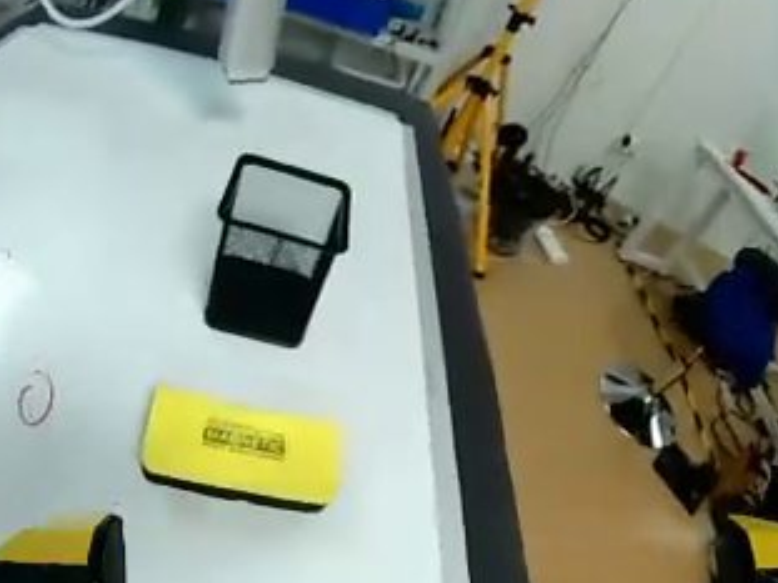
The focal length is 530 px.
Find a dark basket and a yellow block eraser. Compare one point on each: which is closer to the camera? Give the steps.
Dark basket: pixel (283, 211), depth ≈ 35.0 cm
Yellow block eraser: pixel (211, 446), depth ≈ 25.8 cm
Depths: 25.8 < 35.0
Answer: yellow block eraser
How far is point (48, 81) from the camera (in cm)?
45.1
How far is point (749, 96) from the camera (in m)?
2.551
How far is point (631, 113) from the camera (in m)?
2.625
